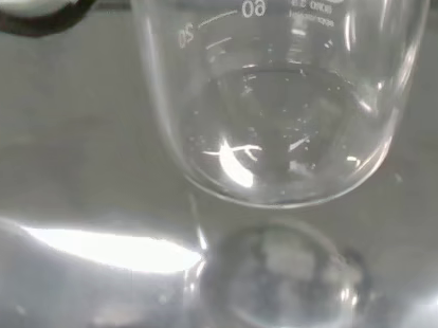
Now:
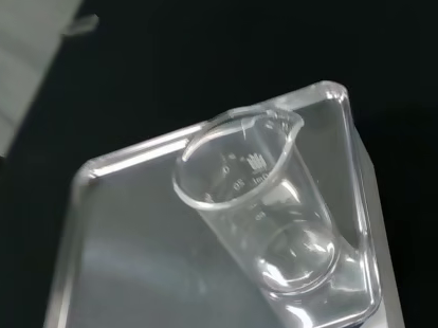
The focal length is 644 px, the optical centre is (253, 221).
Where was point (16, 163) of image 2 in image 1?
out of view
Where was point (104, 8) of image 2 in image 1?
out of view
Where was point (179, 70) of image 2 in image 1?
out of view
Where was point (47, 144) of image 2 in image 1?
out of view
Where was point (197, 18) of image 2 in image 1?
out of view
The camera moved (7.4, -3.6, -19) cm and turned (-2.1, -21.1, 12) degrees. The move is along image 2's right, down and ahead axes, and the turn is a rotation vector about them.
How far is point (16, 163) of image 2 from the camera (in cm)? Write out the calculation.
Same point in image 1: out of view, so can't triangulate
Estimated depth: about 60.9 cm
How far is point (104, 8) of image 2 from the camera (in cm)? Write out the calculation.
Same point in image 1: out of view, so can't triangulate
Estimated depth: about 71.0 cm
